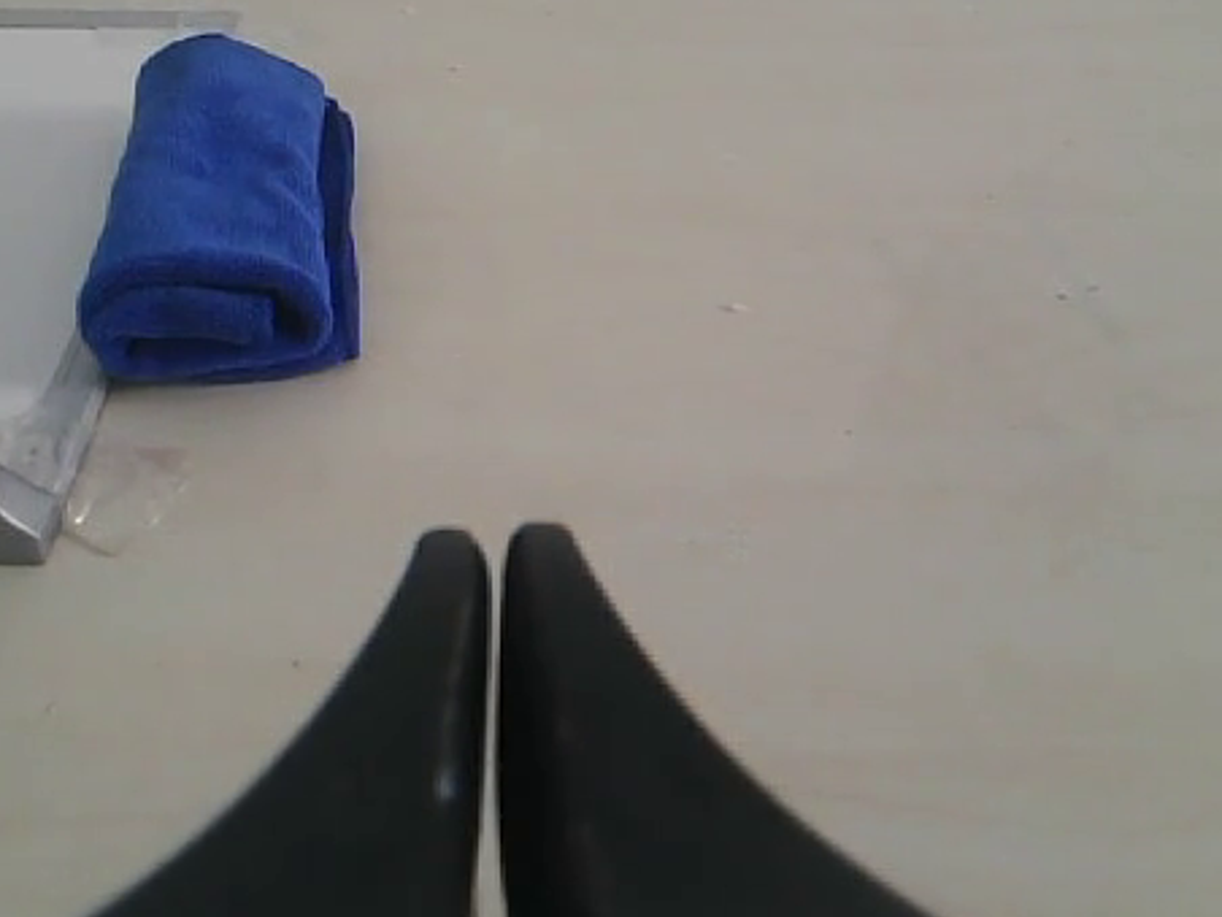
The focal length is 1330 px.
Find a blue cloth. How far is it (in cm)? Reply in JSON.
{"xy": [223, 274], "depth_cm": 37.5}
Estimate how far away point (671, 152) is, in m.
0.498
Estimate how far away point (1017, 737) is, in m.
0.301
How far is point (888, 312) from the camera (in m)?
0.422
